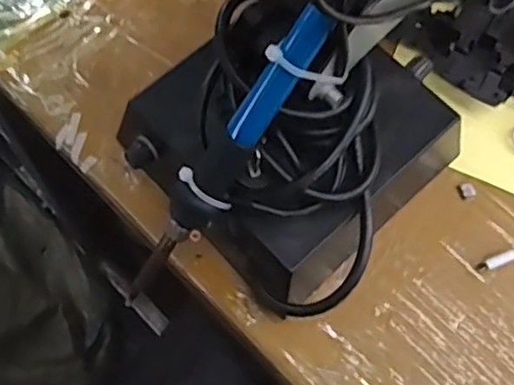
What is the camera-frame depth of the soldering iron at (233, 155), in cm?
28.6
